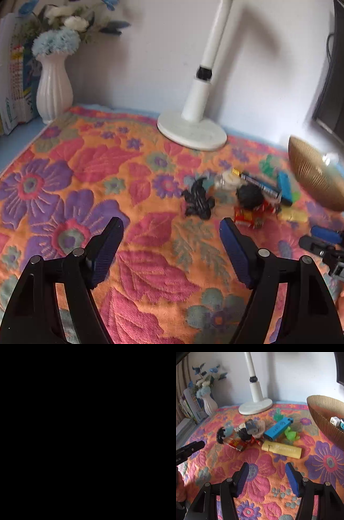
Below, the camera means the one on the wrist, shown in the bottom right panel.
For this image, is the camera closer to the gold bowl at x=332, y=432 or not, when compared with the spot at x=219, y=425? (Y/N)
Y.
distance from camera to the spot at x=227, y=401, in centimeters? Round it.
50
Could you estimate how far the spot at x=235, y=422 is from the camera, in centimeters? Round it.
28
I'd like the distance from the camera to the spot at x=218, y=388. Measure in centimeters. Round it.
43
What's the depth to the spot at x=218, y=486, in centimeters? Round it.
6
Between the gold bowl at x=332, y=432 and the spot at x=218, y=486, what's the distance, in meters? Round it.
0.17
